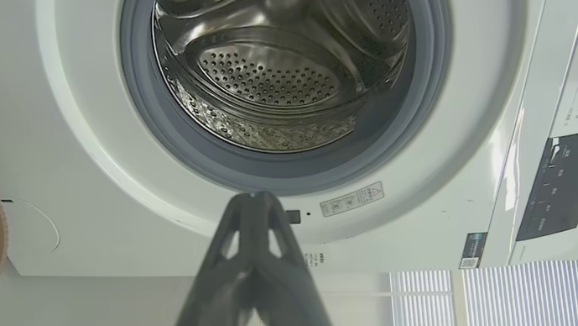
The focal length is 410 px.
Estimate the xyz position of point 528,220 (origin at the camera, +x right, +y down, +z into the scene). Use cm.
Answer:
(30.8, 7.5, 54.8)

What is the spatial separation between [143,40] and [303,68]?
448mm

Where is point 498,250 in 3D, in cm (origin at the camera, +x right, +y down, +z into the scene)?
(28.4, 12.0, 57.4)

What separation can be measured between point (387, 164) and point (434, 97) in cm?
9.6

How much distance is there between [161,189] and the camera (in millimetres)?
543

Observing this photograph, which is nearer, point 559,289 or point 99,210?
point 99,210

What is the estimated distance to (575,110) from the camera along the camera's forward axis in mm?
467

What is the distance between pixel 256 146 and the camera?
22.12 inches

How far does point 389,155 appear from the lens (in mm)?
508

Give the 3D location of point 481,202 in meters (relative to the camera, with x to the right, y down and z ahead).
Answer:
(0.238, 0.050, 0.525)

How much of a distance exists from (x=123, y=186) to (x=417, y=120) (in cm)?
37.2

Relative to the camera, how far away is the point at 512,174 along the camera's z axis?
0.504m

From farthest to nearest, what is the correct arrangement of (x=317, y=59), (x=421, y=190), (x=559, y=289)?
(x=559, y=289), (x=317, y=59), (x=421, y=190)

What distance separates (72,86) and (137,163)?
0.120 meters

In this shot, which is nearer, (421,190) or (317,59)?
(421,190)

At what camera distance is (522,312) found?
5.244 ft

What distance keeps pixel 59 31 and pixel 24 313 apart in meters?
0.531

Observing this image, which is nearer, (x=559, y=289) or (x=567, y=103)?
(x=567, y=103)

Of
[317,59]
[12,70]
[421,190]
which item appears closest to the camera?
[12,70]

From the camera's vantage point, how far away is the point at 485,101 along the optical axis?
1.507 ft

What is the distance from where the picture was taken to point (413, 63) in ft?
1.482

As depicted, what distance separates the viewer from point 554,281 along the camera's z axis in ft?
5.238

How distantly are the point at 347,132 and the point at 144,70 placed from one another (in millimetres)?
256
